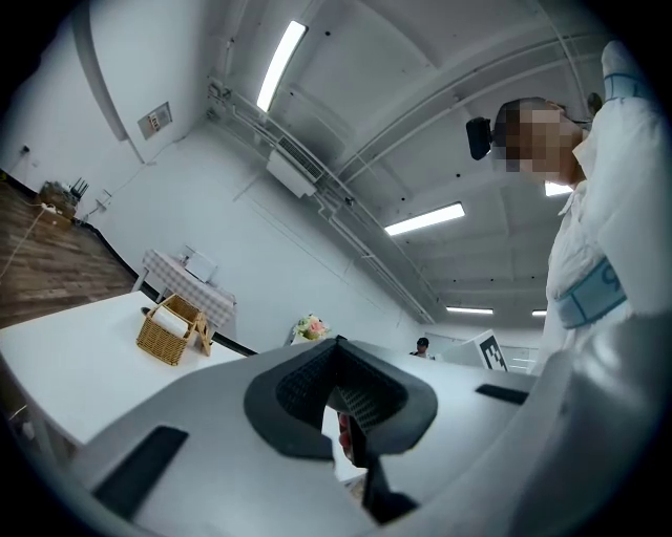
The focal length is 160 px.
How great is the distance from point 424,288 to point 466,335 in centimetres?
190.1

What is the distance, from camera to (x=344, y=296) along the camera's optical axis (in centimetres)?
333.4

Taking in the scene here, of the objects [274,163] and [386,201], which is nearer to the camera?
[274,163]

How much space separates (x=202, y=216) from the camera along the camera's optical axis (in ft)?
6.55

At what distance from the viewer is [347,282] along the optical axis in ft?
11.12

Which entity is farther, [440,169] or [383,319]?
[383,319]

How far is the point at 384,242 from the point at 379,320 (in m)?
1.95

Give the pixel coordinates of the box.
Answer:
(169, 331)

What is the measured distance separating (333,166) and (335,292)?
239.3 centimetres

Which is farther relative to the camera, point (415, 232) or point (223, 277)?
point (415, 232)

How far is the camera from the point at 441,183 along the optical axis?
205.0cm

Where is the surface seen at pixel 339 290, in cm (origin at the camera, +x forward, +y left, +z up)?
(327.6, -7.8, -50.7)

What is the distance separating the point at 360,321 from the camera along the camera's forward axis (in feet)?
11.52

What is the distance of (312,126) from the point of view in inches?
78.82

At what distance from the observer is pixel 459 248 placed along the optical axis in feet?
9.63

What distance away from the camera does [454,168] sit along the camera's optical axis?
176.1 centimetres

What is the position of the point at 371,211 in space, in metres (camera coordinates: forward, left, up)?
(3.188, -0.738, 1.145)

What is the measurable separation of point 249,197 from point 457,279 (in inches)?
205.95
